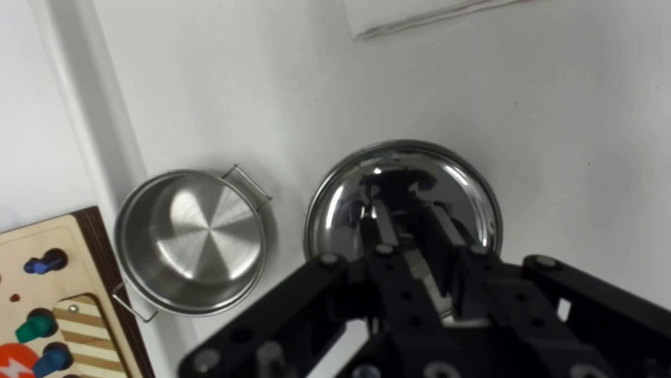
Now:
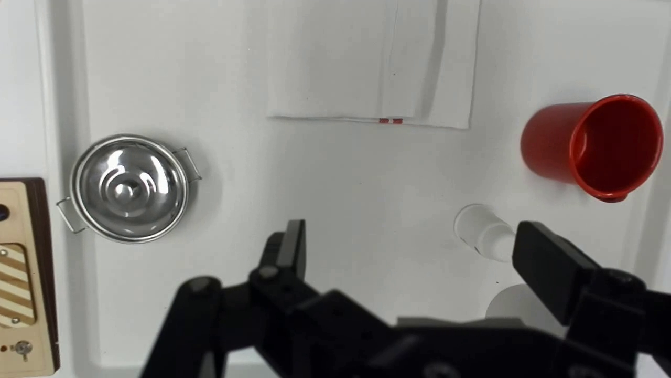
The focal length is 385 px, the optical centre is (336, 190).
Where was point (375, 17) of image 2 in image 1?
out of view
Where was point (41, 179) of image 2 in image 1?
[95, 208]
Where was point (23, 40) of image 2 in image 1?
[28, 35]
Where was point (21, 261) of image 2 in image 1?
[96, 315]
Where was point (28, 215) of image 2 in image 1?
[89, 256]
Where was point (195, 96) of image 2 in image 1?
[248, 41]
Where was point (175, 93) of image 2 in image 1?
[222, 45]
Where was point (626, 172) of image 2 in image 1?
out of view
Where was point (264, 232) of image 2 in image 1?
hidden
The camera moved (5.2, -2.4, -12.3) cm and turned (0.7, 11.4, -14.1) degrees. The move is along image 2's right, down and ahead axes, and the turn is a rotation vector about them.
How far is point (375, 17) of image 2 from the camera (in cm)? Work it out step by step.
Match in image 1: out of view, so can't triangulate
Estimated depth ≈ 35.0 cm
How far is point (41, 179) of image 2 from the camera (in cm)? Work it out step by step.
Match in image 1: (95, 208)
Lens distortion: small
Corrected for the turn = (95, 208) rotated by (-0.7, -11.4, 14.1) degrees = (-25, 136)
Shift in x = -25 - 41 = -66 px
Pixels from centre = -25 - 336 = -361 px
Depth = (focal length * move right - pixels from centre * move ahead) / shift = (385 * 5.2 - (-361) * (-12.3)) / (-66) = (2002 - 4440.3) / (-66) = -2438.3 / (-66) = 36.9 cm
